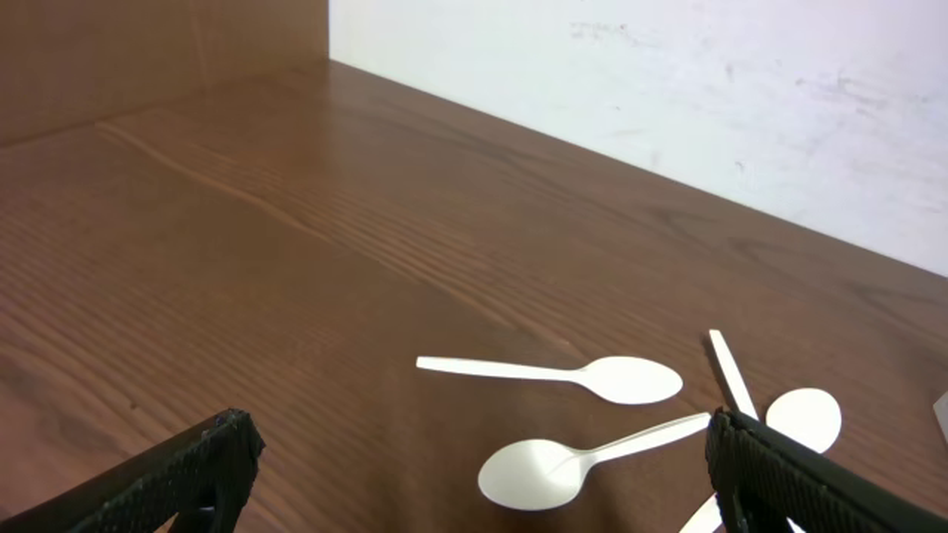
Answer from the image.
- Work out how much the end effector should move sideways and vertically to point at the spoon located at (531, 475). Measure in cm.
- 2.9 cm right and 13.4 cm down in the end effector's frame.
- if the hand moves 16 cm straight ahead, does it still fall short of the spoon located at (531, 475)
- No
